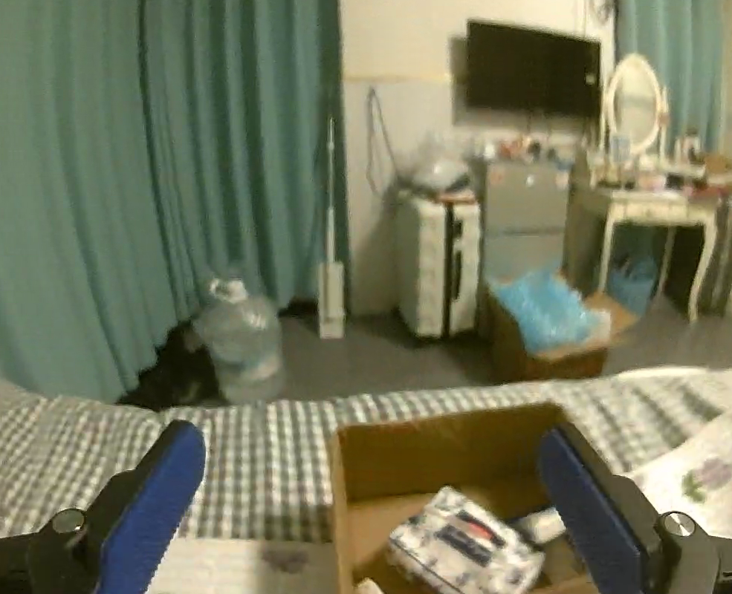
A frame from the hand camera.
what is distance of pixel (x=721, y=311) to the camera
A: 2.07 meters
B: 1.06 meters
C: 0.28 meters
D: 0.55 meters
A
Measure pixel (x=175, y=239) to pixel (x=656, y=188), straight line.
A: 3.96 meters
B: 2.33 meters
B
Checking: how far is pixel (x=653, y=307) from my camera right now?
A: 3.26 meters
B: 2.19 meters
B
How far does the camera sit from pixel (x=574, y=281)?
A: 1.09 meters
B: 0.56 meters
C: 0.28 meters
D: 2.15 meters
D
